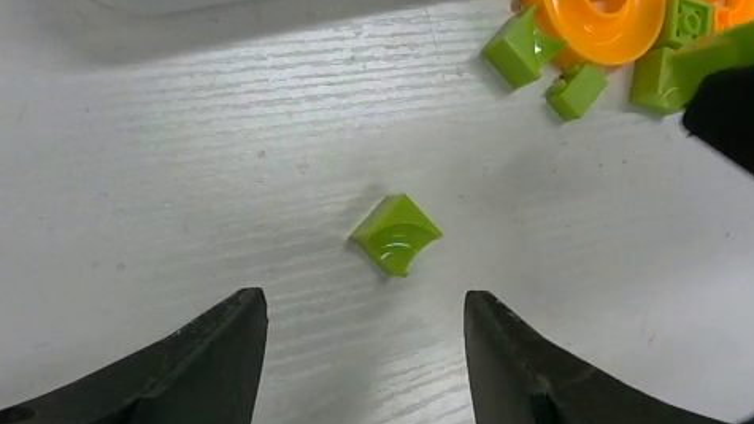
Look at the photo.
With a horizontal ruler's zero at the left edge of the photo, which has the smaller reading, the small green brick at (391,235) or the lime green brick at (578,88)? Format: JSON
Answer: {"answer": "the small green brick"}
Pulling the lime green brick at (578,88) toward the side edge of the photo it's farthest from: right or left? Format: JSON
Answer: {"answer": "left"}
